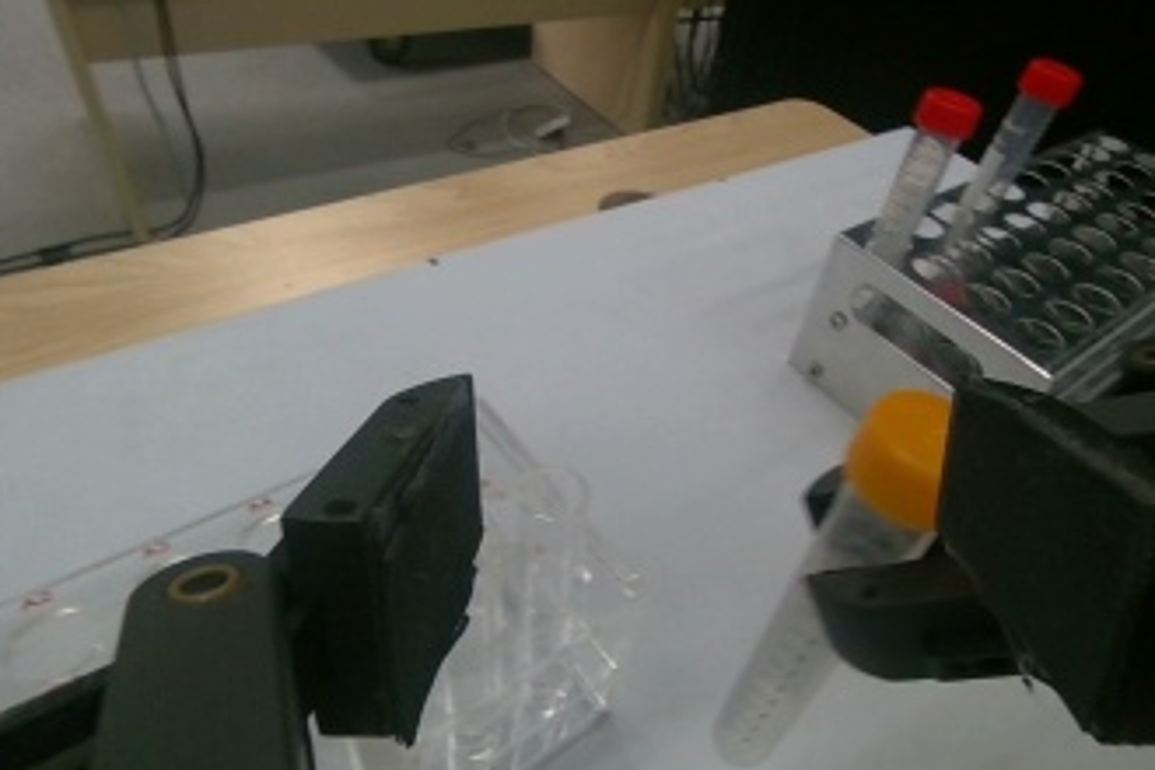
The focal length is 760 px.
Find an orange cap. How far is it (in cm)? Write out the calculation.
Position in the image: (894, 460)
Edges: (888, 516), (904, 391)
Span in the image = √((904 - 888)² + (516 - 391)²) = 126 px
Real span ≈ 2.0 cm
Depth = focal length × real span / span in the image = 760 × 2.0 / 126 = 12.1 cm
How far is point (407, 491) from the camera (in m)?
0.076
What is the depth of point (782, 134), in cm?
59.5
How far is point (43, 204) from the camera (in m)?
1.509
